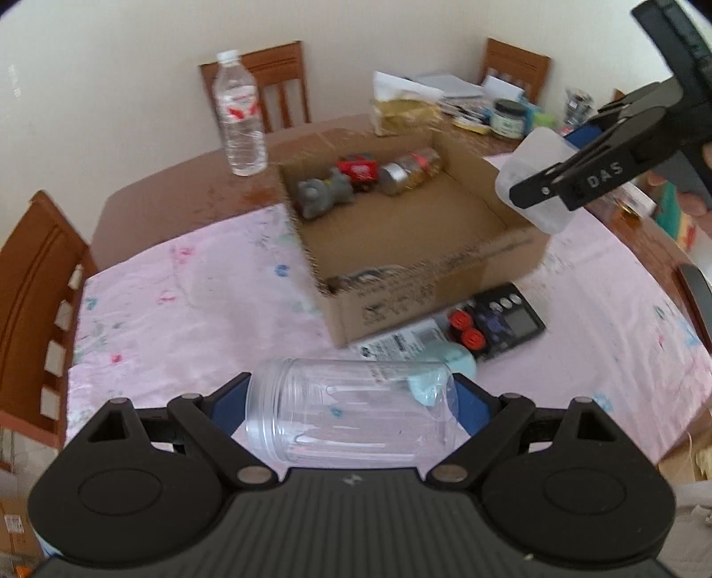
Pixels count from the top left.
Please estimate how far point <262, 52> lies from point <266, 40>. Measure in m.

0.069 m

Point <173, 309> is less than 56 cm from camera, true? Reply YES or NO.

YES

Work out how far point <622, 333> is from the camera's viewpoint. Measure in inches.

10.9 in

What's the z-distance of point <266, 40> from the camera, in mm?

917 mm

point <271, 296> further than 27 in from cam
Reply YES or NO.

NO

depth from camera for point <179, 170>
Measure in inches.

22.4 in

